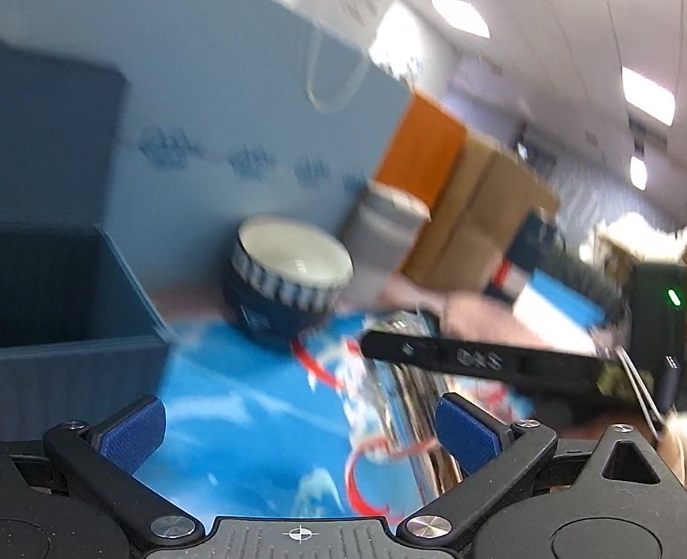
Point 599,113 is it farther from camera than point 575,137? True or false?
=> False
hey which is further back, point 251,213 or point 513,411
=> Point 513,411
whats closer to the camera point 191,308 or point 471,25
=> Point 191,308
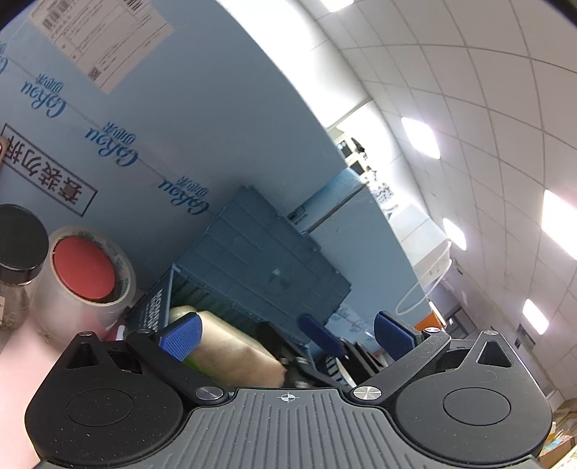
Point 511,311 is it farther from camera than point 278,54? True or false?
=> True
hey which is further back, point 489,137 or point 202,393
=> Point 489,137
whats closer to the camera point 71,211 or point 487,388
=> Point 487,388
